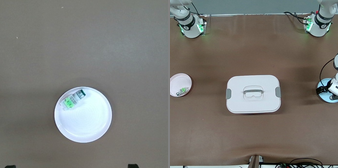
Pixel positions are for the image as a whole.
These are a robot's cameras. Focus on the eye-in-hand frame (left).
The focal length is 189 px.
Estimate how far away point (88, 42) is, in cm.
58.4
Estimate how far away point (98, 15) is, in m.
0.57
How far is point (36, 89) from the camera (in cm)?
61.1
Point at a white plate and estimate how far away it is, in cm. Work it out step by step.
Position in the image: (84, 121)
Endpoints: (54, 114), (111, 114)
Size in the image = 111 - 54 = 57 px
True size ≈ 18.5 cm
Depth = focal length × true size / size in the image = 189 × 18.5 / 57 = 61.3 cm
